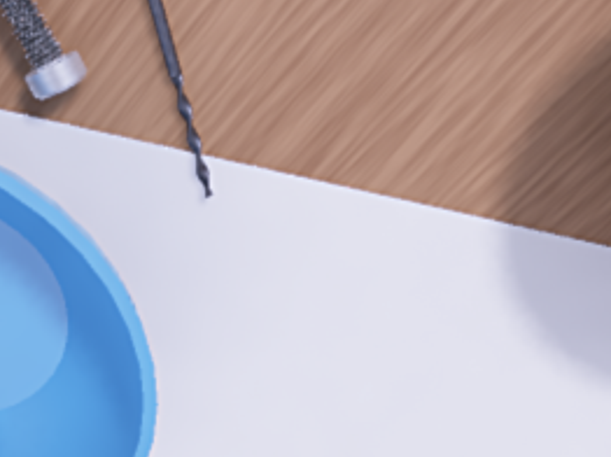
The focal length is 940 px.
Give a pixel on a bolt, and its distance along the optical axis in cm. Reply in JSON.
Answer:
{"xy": [17, 1], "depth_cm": 19.5}

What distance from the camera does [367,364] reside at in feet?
0.78

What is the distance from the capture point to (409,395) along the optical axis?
0.787 ft

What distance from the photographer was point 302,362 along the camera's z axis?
0.775ft

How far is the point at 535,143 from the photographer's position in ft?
0.71

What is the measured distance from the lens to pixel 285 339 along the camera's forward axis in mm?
234

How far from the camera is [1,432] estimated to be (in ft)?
0.77
